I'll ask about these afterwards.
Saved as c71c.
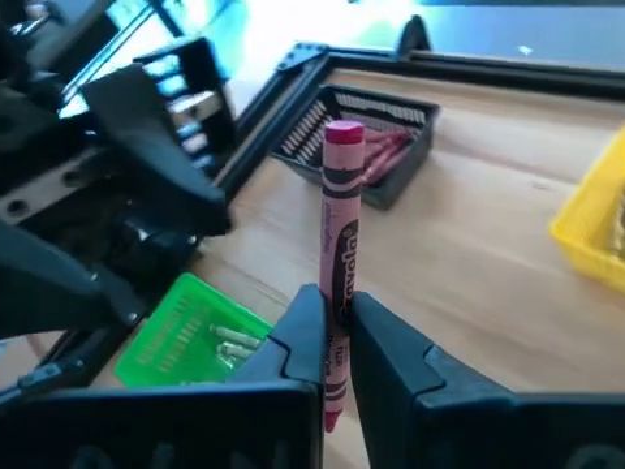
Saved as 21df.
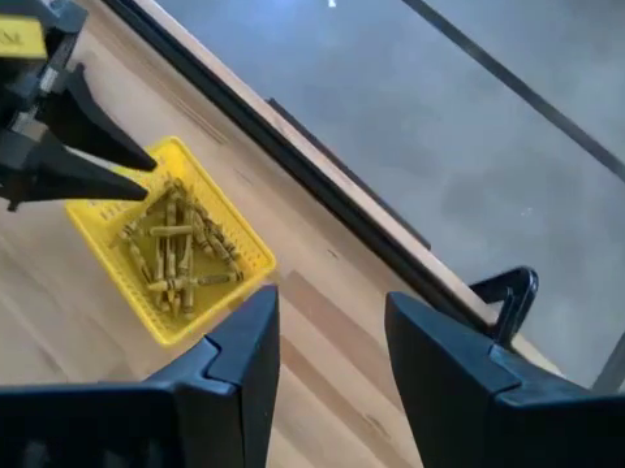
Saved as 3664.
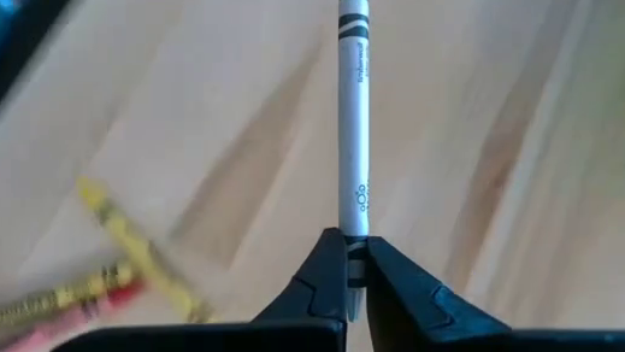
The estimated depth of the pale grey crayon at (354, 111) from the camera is 9.9 centimetres.
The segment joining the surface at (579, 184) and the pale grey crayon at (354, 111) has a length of 12.8 centimetres.
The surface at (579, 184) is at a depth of 16.6 centimetres.
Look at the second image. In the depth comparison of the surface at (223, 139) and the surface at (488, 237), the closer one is the surface at (223, 139).
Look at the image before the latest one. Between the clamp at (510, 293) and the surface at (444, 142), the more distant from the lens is the surface at (444, 142).
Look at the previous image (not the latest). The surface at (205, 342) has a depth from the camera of 7.2 centimetres.
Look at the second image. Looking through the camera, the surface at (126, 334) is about 37.2 centimetres away.
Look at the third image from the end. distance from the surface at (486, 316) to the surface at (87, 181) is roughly 30.0 centimetres
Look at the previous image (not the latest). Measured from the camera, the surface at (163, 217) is 40.0 centimetres away.
